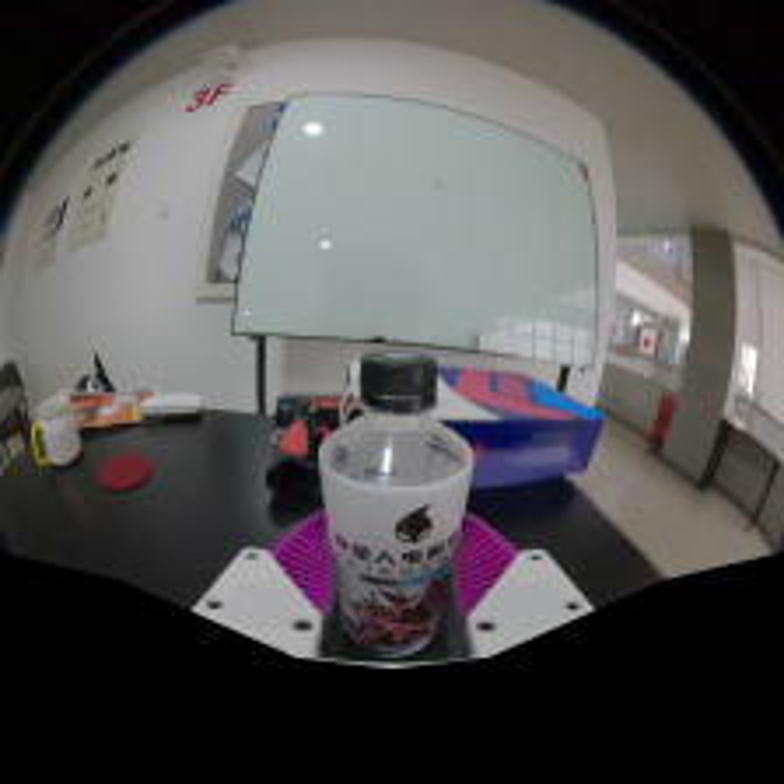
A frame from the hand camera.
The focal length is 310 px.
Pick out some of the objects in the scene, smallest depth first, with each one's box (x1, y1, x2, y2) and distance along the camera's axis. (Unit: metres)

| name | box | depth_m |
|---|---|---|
| white plastic object | [192, 550, 322, 658] | 0.070 |
| white plastic object | [466, 550, 592, 658] | 0.071 |
| black and red tool | [266, 396, 340, 494] | 0.427 |
| white plastic object | [140, 392, 203, 416] | 0.440 |
| whiteboard | [234, 94, 598, 368] | 0.763 |
| bulletin board | [196, 98, 284, 301] | 0.917 |

